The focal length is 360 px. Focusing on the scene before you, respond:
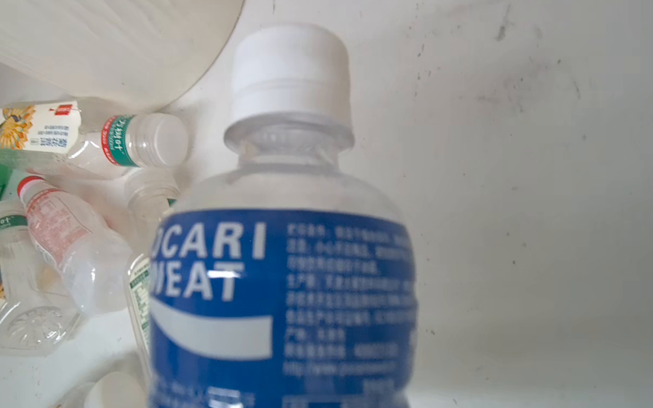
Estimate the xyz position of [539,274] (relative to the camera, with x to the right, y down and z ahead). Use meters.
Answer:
(0.106, 0.034, 0.203)

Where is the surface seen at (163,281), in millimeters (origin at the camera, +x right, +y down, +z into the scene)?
(-30, 13, 63)

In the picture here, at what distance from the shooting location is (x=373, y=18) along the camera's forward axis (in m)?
0.272

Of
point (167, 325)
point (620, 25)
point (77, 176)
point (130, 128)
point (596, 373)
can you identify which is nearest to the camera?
point (167, 325)

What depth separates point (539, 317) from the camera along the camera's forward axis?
19.8 centimetres

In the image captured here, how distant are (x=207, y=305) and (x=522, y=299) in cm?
18.9

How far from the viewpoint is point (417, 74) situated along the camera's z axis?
0.250 meters

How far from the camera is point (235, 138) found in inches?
3.16

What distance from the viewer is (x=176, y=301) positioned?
0.061m

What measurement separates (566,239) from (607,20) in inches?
4.52

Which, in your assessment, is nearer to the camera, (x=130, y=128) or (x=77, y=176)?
(x=130, y=128)

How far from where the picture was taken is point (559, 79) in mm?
223

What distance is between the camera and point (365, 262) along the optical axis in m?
0.065

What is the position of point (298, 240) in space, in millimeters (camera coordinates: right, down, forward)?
(-5, 6, 60)

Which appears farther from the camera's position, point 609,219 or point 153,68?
point 153,68

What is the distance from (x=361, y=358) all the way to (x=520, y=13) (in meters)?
0.245

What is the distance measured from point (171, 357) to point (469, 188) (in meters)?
0.198

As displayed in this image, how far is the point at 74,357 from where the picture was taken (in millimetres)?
292

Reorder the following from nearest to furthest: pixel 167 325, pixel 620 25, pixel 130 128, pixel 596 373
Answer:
pixel 167 325 → pixel 596 373 → pixel 620 25 → pixel 130 128

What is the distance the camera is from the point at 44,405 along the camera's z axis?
0.292 m

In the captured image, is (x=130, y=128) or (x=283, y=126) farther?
(x=130, y=128)

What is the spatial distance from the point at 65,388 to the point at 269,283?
350 mm

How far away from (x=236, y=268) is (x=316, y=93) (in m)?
0.039
